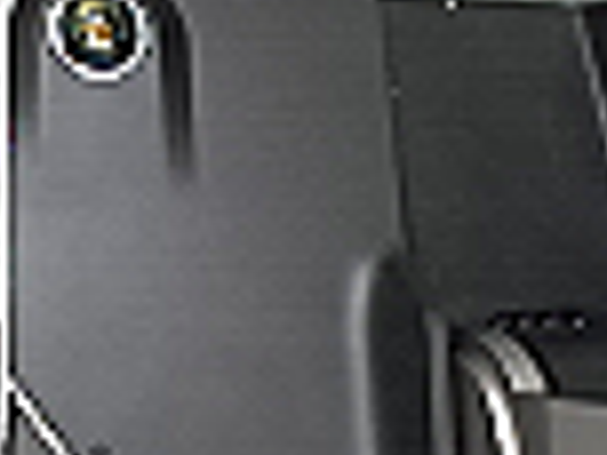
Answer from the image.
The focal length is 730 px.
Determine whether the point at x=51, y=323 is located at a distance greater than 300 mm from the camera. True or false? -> True.
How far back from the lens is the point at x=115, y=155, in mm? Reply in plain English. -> From where the picture was taken, the point at x=115, y=155 is about 422 mm away.
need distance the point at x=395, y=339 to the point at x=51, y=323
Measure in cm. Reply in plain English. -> Measured in 3D, the distance from the point at x=395, y=339 to the point at x=51, y=323 is 18.7 cm.
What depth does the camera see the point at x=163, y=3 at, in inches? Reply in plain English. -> The distance between the lens and the point at x=163, y=3 is 17.5 in.
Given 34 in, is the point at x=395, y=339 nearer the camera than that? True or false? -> True.
